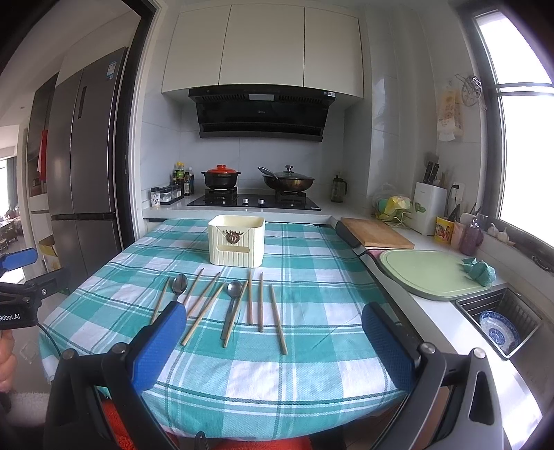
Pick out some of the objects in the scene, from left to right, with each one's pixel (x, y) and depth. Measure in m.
1. metal spoon: [179, 284], 0.489 m
2. black gas stove: [230, 197], 1.276 m
3. metal spoon: [234, 289], 0.495 m
4. cream plastic basket: [234, 241], 0.599 m
5. black range hood: [241, 110], 1.215 m
6. teal cloth: [313, 367], 0.303 m
7. wooden cutting board: [372, 232], 0.754 m
8. green cutting board: [433, 275], 0.447 m

